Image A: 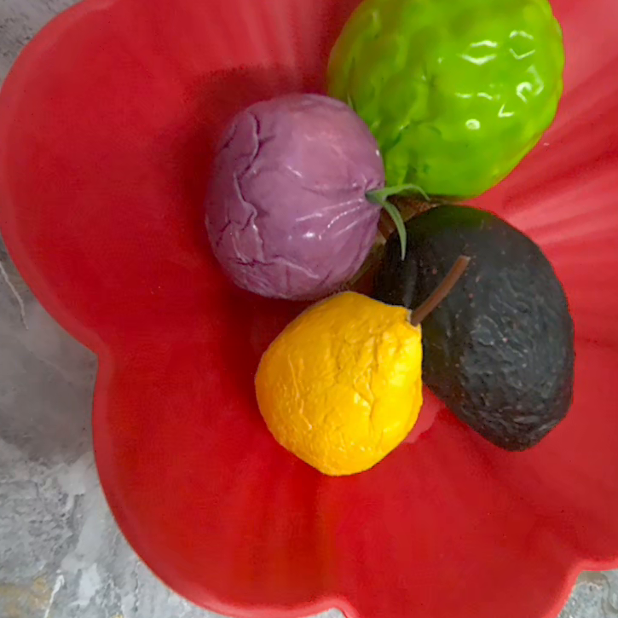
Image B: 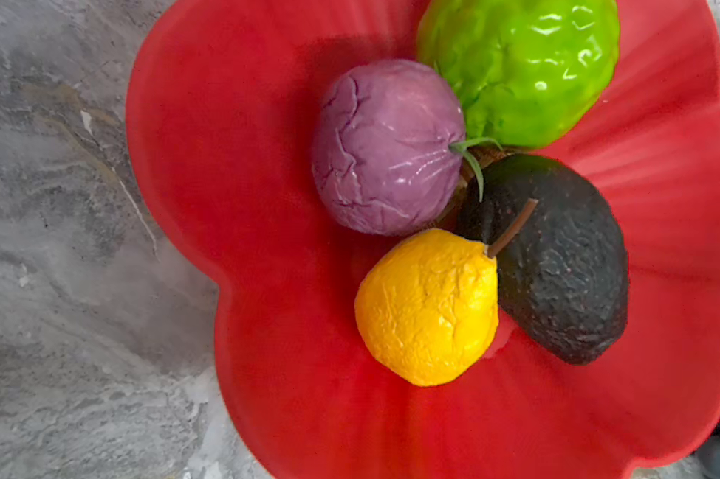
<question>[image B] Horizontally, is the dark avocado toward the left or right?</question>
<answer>right</answer>
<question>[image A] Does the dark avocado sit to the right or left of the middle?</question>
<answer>right</answer>
